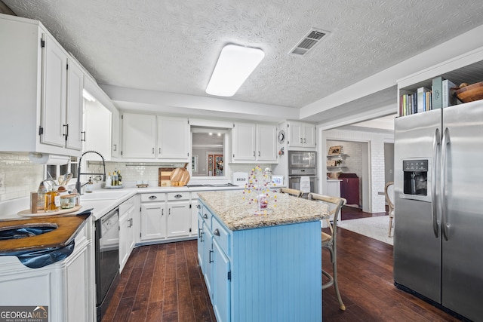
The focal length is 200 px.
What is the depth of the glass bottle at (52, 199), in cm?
159.3
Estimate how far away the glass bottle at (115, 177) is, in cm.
334.0
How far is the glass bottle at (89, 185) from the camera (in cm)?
271.1
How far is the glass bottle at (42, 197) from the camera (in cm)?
159.7
